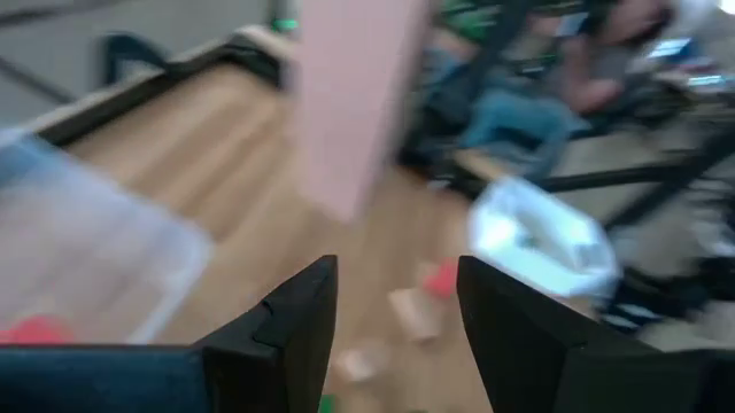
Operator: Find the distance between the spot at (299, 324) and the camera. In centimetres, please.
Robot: Around 6.6cm
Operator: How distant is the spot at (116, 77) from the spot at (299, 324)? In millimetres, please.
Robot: Around 580mm
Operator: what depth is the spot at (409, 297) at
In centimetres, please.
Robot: Around 45.2cm
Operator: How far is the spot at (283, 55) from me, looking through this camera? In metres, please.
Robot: Around 0.700m
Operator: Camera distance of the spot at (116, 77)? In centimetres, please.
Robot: Around 49.8cm
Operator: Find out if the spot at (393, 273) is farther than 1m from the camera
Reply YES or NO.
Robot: NO
